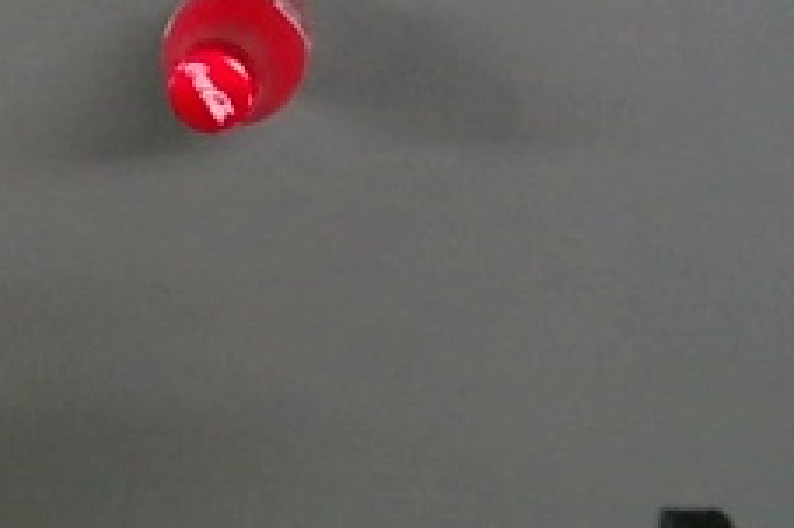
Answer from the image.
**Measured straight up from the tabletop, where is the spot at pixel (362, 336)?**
0 mm

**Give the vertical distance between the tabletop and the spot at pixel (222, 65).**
172 mm

